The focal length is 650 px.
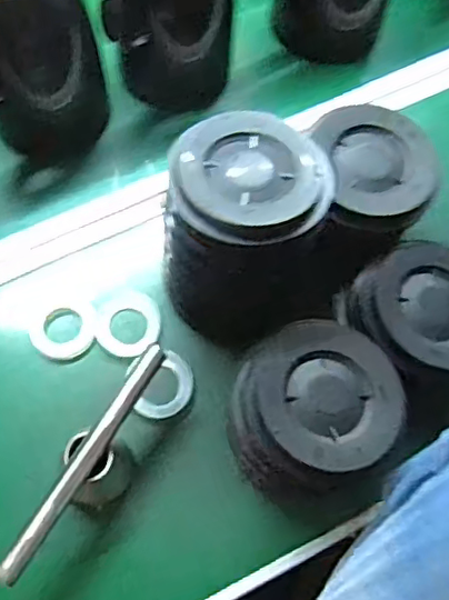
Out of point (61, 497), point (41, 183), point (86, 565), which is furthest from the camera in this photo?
point (41, 183)

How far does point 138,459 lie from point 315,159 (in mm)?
287

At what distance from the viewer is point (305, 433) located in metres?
0.489

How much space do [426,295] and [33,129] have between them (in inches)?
15.76

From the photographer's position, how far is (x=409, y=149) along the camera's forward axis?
57.6 centimetres

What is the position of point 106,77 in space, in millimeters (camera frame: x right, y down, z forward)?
(-125, -236, 676)

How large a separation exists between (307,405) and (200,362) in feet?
0.435

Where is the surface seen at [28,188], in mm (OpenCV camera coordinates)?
(-210, -120, 683)

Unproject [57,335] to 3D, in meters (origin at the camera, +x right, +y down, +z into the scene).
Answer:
(-0.153, 0.032, 0.590)

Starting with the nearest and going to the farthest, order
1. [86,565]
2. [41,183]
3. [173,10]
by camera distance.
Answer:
[86,565]
[173,10]
[41,183]

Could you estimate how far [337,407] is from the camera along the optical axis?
50.3cm

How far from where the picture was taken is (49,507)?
1.567 feet

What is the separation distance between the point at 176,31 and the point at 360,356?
365 millimetres

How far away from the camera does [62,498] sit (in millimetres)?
483

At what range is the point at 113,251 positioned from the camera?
603 mm

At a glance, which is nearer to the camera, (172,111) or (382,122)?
(382,122)

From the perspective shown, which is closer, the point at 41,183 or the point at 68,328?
the point at 68,328

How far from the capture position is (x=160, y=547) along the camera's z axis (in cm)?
55.7

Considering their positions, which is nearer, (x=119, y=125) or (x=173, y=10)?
(x=173, y=10)

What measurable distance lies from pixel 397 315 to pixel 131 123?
0.359 meters

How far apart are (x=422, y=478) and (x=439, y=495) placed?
39 millimetres

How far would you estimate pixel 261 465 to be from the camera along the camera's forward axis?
1.663 ft

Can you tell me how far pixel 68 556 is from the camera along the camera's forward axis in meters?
0.540
